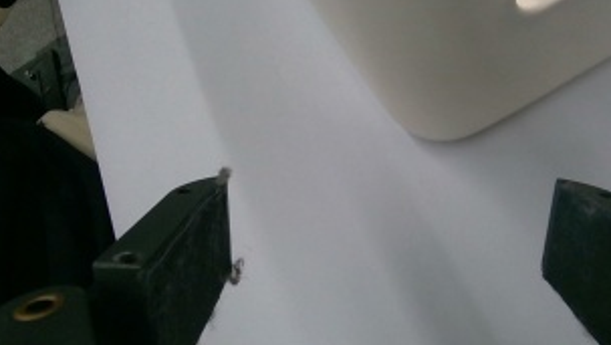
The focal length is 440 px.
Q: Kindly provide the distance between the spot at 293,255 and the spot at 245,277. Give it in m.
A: 0.029 m
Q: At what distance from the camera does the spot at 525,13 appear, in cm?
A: 14.0 cm
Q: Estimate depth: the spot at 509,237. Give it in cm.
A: 19.5 cm
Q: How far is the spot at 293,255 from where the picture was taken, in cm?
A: 23.1 cm
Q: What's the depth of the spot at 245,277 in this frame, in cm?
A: 23.5 cm
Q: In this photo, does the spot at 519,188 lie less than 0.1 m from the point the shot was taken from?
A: no
